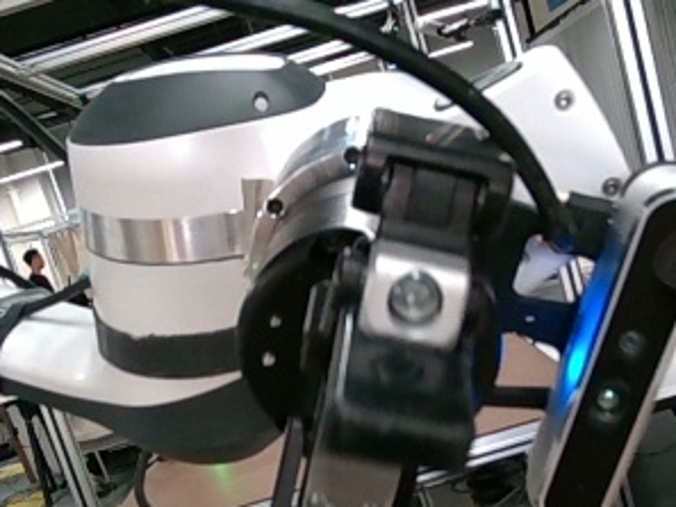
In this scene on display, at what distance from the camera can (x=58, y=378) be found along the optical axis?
0.376 metres

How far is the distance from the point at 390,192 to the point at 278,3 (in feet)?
0.162

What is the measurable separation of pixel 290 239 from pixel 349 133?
0.122 feet

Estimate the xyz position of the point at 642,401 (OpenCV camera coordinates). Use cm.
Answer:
(8.3, 4.0, 23.4)

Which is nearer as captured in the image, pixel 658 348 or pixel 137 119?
pixel 658 348

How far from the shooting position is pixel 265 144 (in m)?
0.300

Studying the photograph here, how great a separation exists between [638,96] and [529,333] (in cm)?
102.4

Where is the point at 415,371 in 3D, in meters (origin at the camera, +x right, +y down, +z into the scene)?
(0.018, 0.027, 0.198)

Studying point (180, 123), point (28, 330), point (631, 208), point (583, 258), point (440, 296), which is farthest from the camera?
point (28, 330)

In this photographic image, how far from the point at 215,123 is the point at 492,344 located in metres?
0.128

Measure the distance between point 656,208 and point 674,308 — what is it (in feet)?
0.089

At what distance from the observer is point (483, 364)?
0.227 metres

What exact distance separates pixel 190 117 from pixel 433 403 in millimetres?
151

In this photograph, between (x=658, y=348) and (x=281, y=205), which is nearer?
(x=658, y=348)

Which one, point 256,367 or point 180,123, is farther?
point 180,123

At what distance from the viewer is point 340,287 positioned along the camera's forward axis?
0.721 feet

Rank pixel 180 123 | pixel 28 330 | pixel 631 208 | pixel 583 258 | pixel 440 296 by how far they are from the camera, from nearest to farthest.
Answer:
1. pixel 440 296
2. pixel 631 208
3. pixel 583 258
4. pixel 180 123
5. pixel 28 330

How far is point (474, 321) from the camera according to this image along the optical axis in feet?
0.689

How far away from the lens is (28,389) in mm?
385

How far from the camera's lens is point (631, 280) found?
22.6 cm

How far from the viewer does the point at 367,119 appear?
0.882ft

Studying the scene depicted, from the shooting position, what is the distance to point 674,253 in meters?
0.223

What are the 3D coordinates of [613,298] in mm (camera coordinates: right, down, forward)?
(71, 12, 228)
